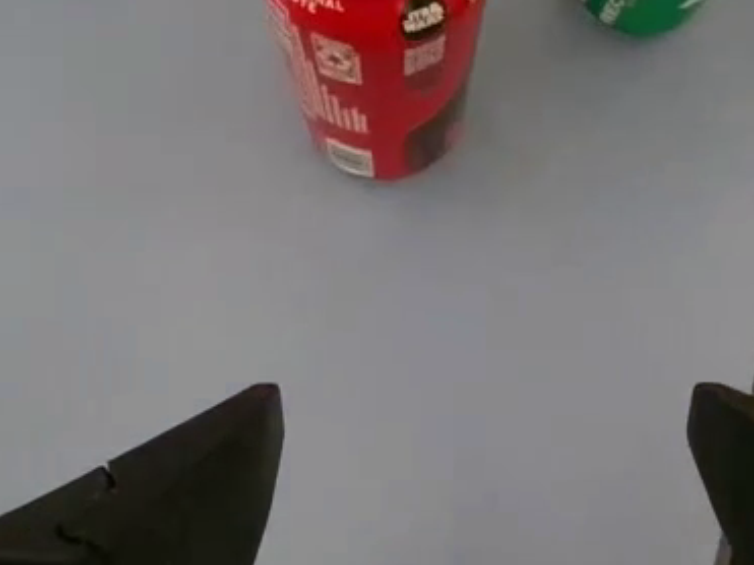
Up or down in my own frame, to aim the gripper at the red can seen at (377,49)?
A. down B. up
B.
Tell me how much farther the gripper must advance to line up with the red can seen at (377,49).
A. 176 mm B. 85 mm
B.
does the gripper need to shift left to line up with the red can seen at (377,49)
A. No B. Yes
B.
